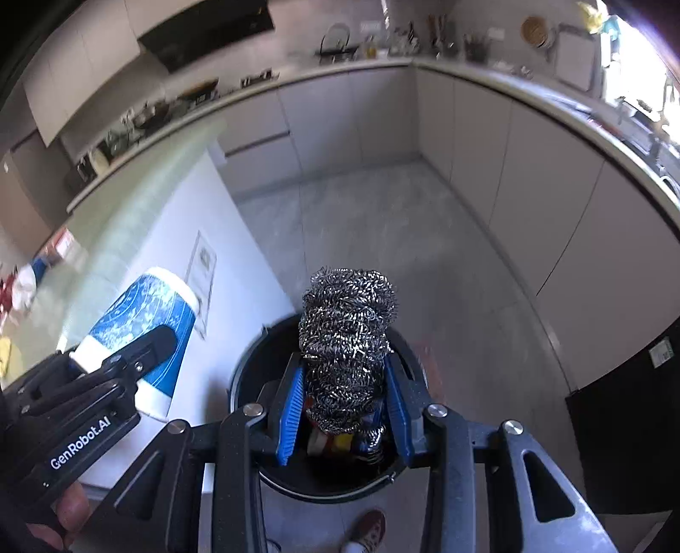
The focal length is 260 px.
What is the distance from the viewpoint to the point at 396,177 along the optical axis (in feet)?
5.150

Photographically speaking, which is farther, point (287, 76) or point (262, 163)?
point (262, 163)

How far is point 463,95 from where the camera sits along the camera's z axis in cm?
79.6

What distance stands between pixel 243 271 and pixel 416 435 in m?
0.644

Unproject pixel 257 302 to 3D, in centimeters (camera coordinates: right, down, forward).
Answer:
(-23.5, 2.7, 70.1)

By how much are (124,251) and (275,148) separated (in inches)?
59.98

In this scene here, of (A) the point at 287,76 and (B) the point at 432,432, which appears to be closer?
(B) the point at 432,432

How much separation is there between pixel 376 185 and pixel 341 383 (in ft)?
5.335

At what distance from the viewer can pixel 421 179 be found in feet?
4.977

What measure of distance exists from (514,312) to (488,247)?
0.363 meters

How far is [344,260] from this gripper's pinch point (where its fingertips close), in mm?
1130

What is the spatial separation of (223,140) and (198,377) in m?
1.492

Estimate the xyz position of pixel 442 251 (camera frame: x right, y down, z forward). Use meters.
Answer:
(0.476, -0.193, 1.167)

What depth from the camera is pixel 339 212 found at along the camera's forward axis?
4.781 feet

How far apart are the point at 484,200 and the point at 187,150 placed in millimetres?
1169

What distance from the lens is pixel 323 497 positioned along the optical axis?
18.9 centimetres

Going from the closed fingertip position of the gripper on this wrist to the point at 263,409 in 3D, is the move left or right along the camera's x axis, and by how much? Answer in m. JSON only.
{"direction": "left", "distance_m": 0.027}

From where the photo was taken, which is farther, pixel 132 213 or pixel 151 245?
pixel 151 245

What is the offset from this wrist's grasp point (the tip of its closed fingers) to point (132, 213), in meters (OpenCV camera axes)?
(-0.262, -0.134, 0.106)

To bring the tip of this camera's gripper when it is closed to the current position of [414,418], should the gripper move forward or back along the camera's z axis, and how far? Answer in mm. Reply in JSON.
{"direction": "back", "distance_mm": 58}

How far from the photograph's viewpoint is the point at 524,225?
2.619 feet

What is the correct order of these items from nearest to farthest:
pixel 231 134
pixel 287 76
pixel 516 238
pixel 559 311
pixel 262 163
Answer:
pixel 559 311, pixel 516 238, pixel 287 76, pixel 231 134, pixel 262 163

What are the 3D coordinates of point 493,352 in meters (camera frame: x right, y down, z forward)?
(0.578, 0.229, 0.860)

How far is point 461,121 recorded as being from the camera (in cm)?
93.0

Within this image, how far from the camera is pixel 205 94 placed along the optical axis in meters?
1.167

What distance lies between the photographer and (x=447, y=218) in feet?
4.209

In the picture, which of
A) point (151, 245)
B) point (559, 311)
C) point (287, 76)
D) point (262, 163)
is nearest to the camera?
point (151, 245)
